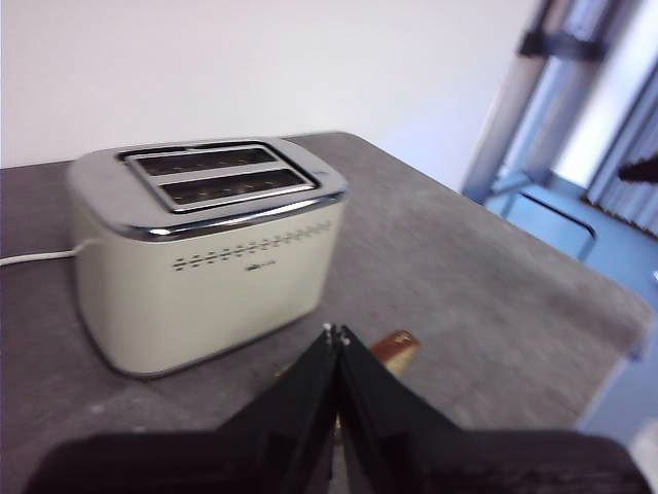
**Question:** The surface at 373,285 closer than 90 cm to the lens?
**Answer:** yes

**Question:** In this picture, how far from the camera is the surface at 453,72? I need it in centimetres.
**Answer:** 145.0 cm

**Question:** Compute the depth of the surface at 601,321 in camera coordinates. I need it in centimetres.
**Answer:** 71.6 cm

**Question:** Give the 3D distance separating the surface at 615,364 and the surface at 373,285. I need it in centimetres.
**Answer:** 34.2 cm

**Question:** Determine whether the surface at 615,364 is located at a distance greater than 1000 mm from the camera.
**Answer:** no

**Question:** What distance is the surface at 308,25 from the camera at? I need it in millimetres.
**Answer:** 975 mm

